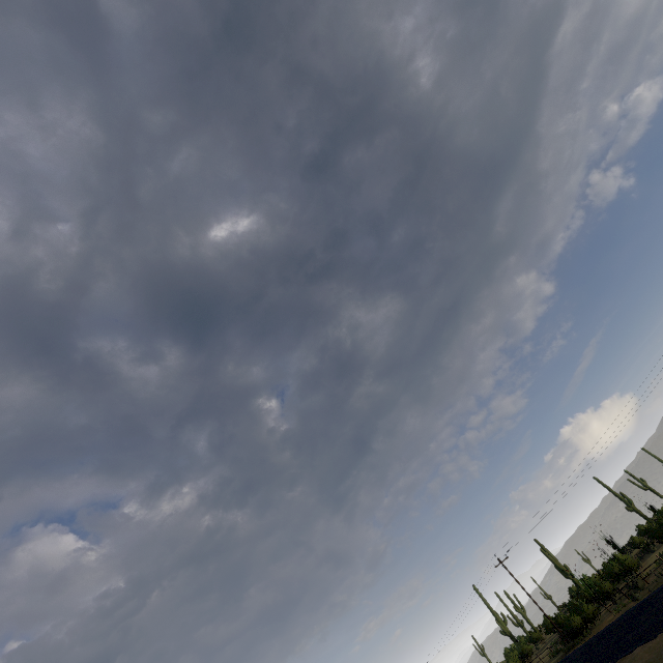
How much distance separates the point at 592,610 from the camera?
29594mm

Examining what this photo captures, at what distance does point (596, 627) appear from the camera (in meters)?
28.8

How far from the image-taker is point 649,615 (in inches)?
745

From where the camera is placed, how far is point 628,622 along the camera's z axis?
21.5 meters

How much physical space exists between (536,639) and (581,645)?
1440 inches

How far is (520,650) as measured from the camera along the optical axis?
48.2 meters

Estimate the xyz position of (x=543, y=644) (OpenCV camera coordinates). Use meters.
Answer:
(31.25, 46.23, 48.91)

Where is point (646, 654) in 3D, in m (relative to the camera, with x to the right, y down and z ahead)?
(14.36, 14.69, 15.09)

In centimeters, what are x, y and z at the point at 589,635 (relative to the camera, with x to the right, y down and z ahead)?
(2195, 2582, 2816)

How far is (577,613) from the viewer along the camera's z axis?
29.9 m

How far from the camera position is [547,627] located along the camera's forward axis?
4544 centimetres

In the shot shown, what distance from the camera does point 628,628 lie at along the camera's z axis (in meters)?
20.2

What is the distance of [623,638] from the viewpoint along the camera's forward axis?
1944cm

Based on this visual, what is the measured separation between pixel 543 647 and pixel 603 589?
77.9ft
